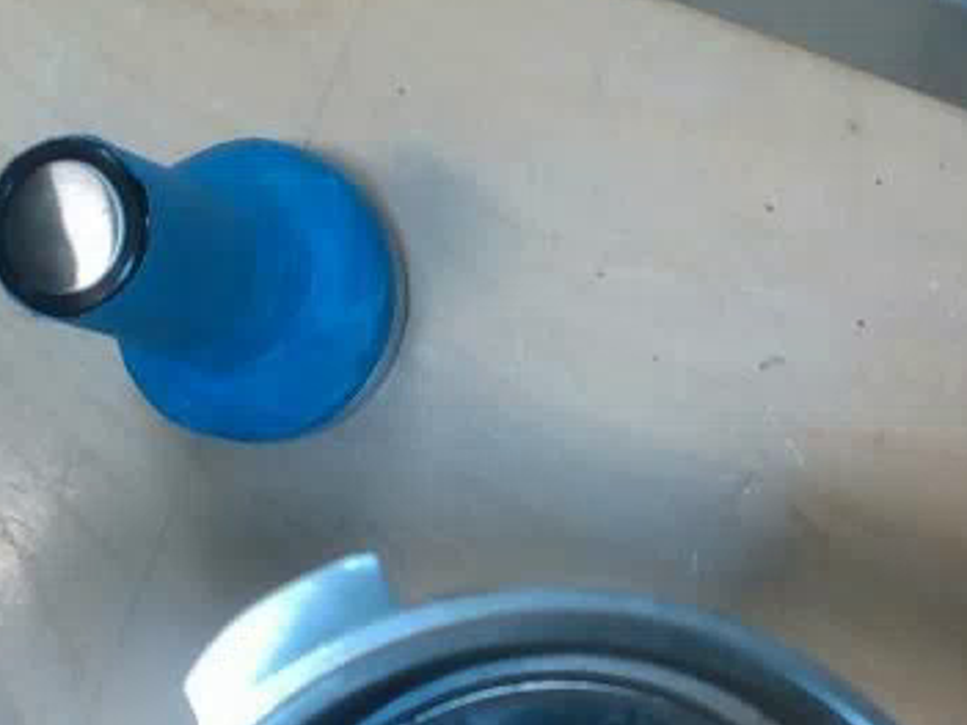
A gripper closing on the blue tamper needs an opening of about 4.7 cm.
Going straight from the blue tamper located at (232, 288) to the table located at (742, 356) covers 8.2 cm.
The blue tamper lies at roughly 25.2 cm from the camera.
